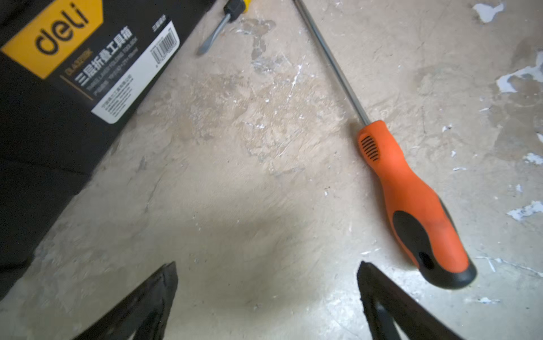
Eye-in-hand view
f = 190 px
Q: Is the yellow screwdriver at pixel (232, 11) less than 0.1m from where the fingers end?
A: No.
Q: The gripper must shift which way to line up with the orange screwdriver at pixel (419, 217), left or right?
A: right
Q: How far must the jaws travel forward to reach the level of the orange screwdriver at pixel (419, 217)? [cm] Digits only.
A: 2.8
